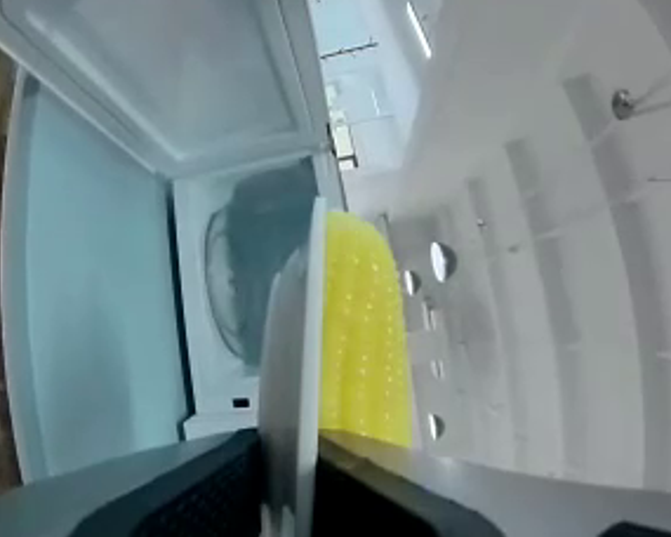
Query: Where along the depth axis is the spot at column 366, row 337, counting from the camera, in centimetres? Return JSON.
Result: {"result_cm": 12}
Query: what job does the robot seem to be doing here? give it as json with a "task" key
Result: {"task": "probably cleaning, maybe scrubbing a white fixture"}
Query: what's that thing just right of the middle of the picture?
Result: a bumpy yellow pad with pale dots
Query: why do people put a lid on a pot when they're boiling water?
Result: it keeps the heat in so the water boils faster.
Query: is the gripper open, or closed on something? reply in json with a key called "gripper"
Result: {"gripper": "closed on something"}
